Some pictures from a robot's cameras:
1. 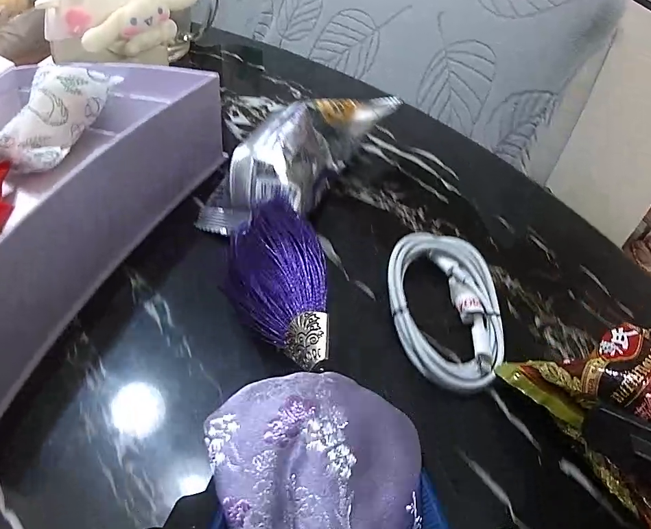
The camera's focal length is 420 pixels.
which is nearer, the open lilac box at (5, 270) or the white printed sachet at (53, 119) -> The open lilac box
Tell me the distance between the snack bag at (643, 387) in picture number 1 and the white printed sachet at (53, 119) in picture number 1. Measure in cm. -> Approx. 32.2 centimetres
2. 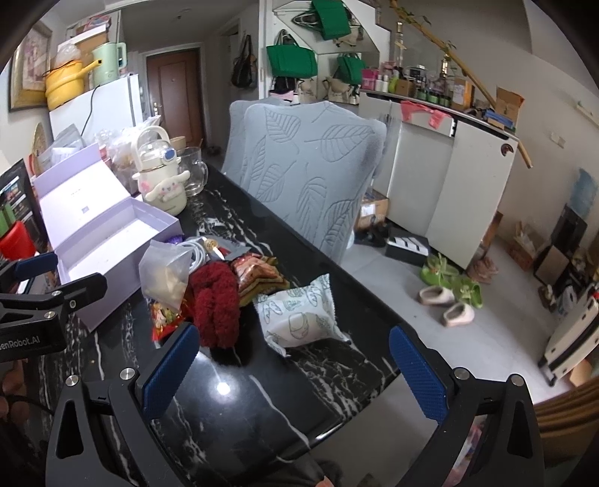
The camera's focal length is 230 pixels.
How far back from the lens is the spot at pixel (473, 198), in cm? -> Approx. 104.7 centimetres
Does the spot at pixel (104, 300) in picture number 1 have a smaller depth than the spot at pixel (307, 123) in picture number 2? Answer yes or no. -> Yes
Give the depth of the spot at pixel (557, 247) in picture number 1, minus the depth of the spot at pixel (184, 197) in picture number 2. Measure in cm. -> -20.8 centimetres
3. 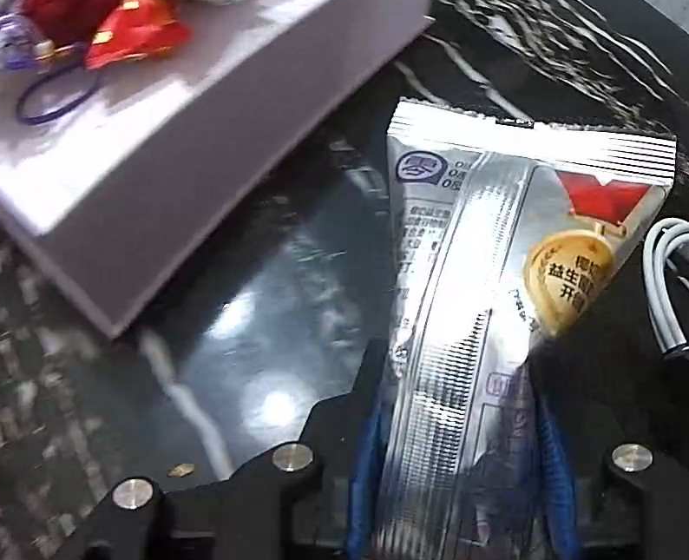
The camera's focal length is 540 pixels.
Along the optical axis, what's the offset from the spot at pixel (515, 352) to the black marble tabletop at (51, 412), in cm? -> Approx. 7.6 centimetres
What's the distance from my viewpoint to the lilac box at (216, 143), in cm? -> Approx. 17.1 centimetres
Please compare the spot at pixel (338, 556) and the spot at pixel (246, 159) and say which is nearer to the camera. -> The spot at pixel (338, 556)
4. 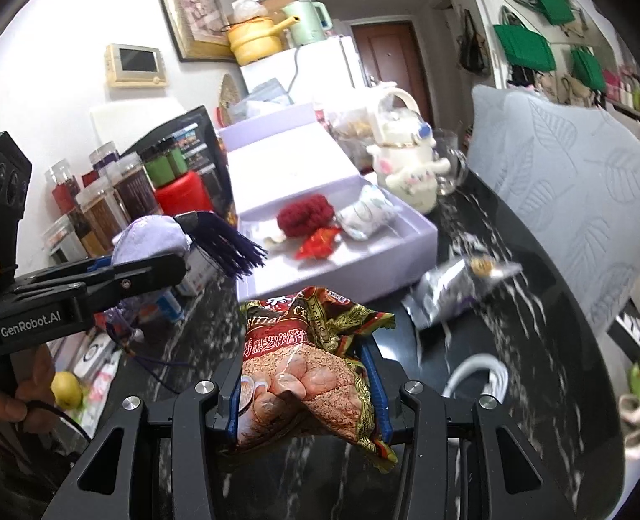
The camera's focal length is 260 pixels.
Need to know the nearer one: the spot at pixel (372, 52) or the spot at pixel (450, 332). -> The spot at pixel (450, 332)
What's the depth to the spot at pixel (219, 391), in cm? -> Approx. 7.2 centimetres
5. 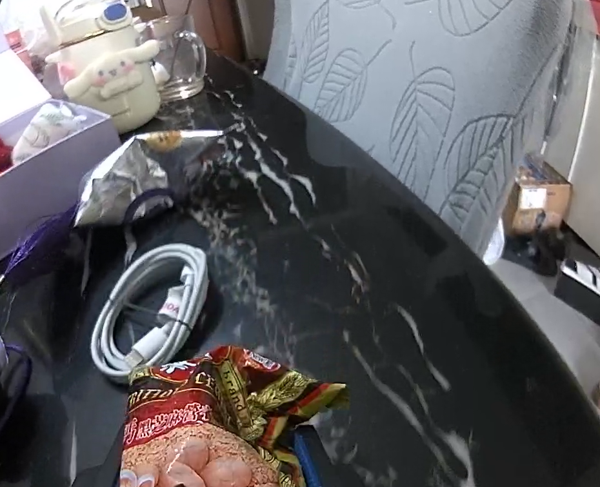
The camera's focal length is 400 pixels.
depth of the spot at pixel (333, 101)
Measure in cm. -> Approx. 48.2 centimetres
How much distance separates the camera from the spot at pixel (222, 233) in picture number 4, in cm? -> Approx. 18.2 centimetres
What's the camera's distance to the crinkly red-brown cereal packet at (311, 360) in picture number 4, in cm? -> Approx. 7.4 centimetres
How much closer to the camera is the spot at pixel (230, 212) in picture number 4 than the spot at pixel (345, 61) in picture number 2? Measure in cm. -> 116.6 centimetres
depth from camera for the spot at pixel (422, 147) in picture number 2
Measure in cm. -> Approx. 117.3 centimetres
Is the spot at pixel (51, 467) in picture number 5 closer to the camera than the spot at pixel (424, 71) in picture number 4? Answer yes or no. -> Yes
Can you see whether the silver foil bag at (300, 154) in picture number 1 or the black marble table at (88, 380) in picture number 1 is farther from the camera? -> The silver foil bag
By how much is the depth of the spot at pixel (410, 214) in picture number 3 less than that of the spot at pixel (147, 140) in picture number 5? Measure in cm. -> 12.8 centimetres
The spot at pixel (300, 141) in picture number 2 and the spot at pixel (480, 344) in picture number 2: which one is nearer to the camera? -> The spot at pixel (300, 141) in picture number 2
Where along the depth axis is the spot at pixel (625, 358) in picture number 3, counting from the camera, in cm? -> Approx. 17.0 centimetres
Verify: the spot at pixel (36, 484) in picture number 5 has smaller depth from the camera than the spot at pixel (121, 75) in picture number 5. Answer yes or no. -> Yes
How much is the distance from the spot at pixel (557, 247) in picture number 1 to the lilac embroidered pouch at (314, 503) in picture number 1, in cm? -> Approx. 22.3 centimetres
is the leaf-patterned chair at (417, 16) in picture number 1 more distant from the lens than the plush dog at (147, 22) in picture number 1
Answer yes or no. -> Yes
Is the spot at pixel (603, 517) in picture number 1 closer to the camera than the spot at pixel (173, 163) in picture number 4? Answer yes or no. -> Yes
